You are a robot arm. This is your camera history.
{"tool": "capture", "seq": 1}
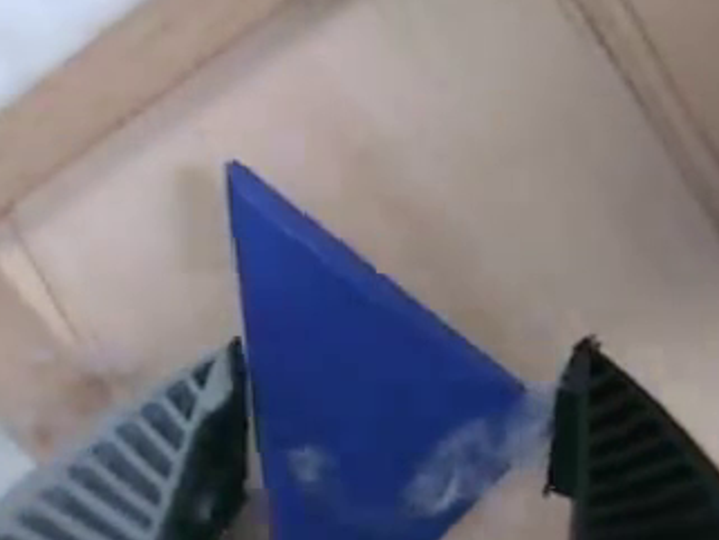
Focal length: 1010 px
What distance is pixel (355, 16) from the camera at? 12.5 cm.
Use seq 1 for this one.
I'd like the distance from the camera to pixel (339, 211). 13.1 cm.
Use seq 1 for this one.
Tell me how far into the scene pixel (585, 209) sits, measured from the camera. 13.2 cm.
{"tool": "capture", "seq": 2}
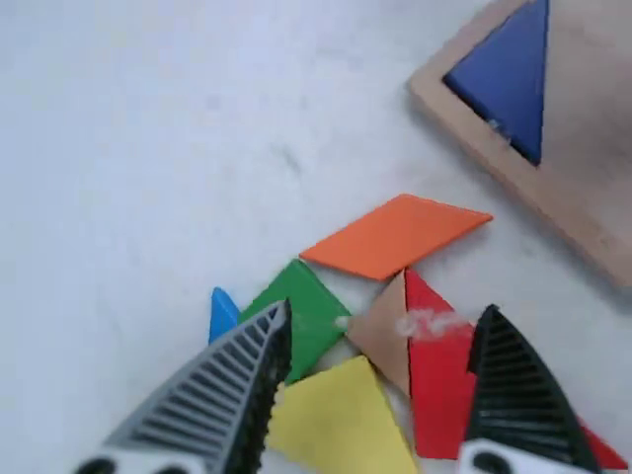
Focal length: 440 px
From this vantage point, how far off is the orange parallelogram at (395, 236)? 16.9 cm.
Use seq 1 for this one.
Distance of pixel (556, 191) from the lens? 13.2 cm.
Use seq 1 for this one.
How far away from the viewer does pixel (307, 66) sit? 12.7 cm.
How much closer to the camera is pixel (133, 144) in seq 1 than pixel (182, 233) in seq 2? 7.8 cm.
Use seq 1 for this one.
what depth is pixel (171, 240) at 13.3 cm.
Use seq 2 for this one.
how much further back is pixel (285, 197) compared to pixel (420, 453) 3.4 cm.
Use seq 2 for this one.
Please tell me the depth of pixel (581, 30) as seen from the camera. 15.7 cm.
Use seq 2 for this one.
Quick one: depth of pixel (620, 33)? 15.3 cm.
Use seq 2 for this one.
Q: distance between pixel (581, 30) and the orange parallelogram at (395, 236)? 9.7 cm.
